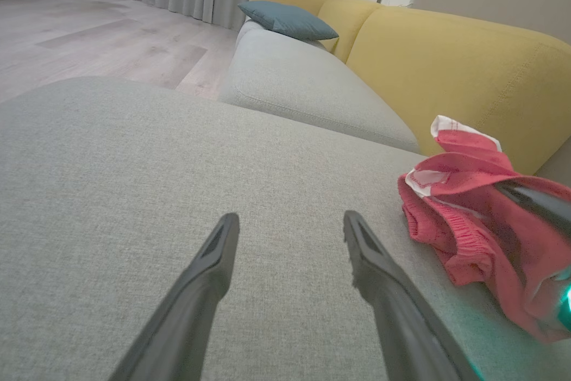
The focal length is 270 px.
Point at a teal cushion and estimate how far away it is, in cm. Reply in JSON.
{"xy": [289, 20], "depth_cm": 151.3}
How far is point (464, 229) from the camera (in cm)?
22.5
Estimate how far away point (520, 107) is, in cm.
60.7
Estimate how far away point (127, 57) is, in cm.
147.3
